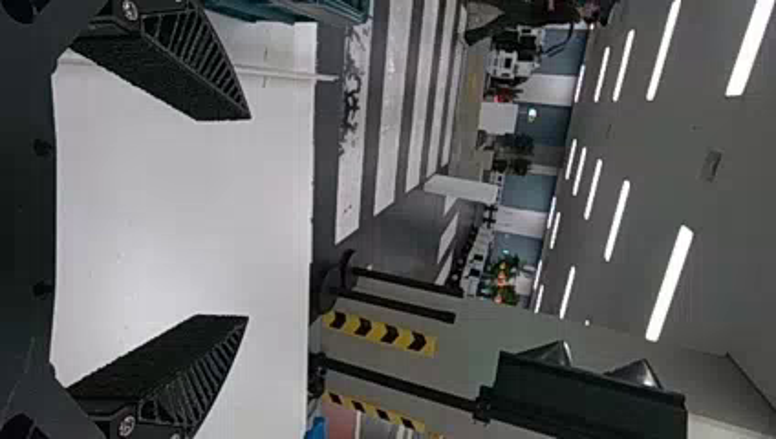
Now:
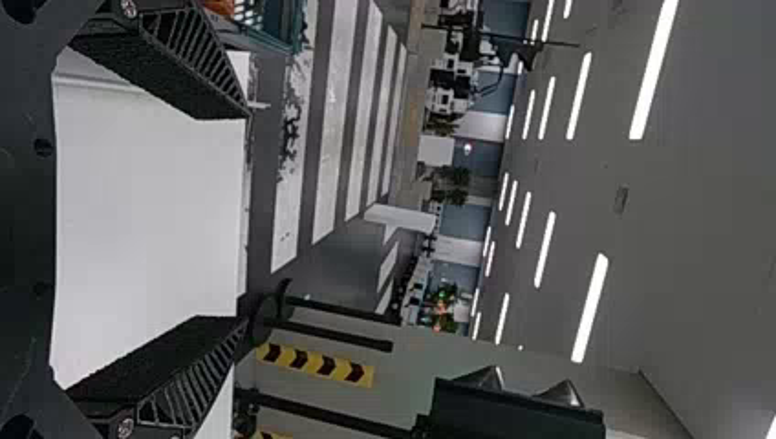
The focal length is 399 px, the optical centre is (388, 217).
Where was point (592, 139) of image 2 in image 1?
[677, 98]
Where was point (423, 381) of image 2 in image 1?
[486, 352]
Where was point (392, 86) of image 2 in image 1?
[452, 52]
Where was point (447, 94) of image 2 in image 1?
[510, 56]
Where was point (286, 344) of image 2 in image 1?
[351, 313]
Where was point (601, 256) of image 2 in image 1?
[684, 229]
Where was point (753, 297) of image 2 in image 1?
out of view
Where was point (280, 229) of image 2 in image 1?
[343, 201]
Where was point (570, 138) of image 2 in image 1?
[650, 98]
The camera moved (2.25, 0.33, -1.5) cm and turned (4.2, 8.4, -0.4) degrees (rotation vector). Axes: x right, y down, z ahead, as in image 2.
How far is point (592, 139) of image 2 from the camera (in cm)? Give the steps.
In image 1: (677, 98)
Lens distortion: small
Corrected for the turn = (677, 98) rotated by (-4.2, -8.4, 0.4) degrees = (592, 140)
Shift in y = 140 − 139 = 1 px, too small to triangulate
Estimated depth ≈ 498.6 cm
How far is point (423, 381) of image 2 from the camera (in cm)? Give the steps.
In image 1: (486, 352)
Lens distortion: small
Corrected for the turn = (486, 352) rotated by (-4.2, -8.4, 0.4) degrees = (426, 382)
Shift in x = 426 − 423 = 3 px, too small to triangulate
Estimated depth ≈ 256.5 cm
